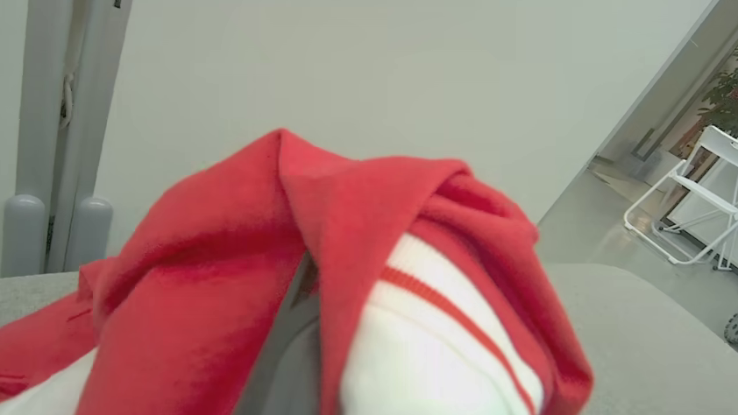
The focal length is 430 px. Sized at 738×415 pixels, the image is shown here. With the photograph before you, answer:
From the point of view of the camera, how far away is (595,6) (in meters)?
0.704

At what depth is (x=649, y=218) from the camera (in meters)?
3.322

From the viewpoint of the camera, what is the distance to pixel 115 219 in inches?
21.06

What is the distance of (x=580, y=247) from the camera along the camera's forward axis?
7.433 feet

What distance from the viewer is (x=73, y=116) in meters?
0.440

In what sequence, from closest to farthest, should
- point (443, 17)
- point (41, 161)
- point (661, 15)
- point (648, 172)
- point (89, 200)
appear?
point (41, 161), point (89, 200), point (443, 17), point (661, 15), point (648, 172)

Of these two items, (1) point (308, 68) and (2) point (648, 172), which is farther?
(2) point (648, 172)

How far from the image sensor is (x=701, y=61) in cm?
383.4

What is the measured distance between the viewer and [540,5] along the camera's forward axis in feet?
2.130

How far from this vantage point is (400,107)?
0.650 m

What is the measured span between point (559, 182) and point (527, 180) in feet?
0.368

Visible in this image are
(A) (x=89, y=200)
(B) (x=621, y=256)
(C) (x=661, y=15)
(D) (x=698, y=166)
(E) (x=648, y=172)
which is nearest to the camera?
(A) (x=89, y=200)

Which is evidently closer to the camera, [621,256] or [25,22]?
[25,22]

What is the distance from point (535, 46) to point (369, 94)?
0.963 feet

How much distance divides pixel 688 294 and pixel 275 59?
2703mm

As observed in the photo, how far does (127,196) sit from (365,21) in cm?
37.2

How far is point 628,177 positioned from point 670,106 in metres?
0.684

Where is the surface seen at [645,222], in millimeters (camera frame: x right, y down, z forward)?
(1961, 111, 3220)

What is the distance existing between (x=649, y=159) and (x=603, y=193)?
34.31 inches

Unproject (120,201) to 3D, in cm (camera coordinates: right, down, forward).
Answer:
(-31.7, -0.7, 52.3)

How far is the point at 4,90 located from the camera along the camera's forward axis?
1.271ft

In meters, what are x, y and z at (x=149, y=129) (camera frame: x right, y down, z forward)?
(-0.259, -0.092, 0.487)
